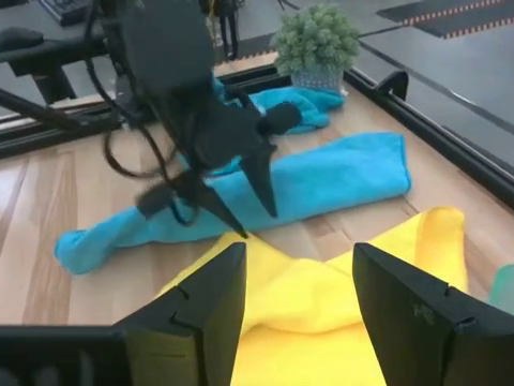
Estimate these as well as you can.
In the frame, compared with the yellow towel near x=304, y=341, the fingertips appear higher.
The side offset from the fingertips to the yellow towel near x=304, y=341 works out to 2.2cm to the right.
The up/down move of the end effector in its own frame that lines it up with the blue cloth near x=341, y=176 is 7.4cm down.
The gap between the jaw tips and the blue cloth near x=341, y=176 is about 33.5cm.
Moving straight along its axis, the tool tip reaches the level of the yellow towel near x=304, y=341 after 14.1cm.
